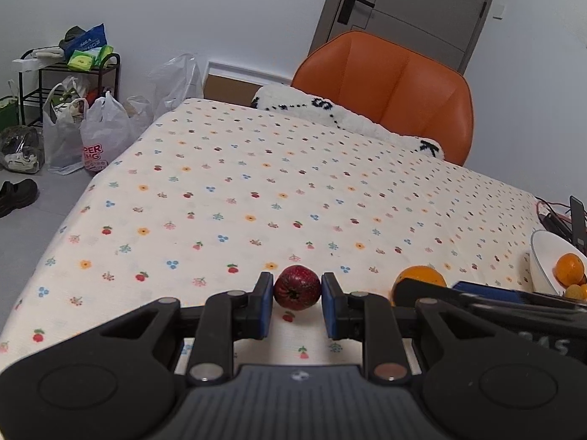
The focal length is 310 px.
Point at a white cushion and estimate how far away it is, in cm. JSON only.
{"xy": [344, 118], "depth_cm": 70.5}
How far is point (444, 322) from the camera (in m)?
0.08
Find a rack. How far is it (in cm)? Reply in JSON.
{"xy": [91, 71], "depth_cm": 119.7}
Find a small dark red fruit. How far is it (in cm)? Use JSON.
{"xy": [297, 293], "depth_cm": 14.8}
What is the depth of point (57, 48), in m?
1.14
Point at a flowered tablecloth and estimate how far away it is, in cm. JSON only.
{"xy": [302, 193], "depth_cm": 28.3}
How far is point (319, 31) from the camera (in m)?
1.41
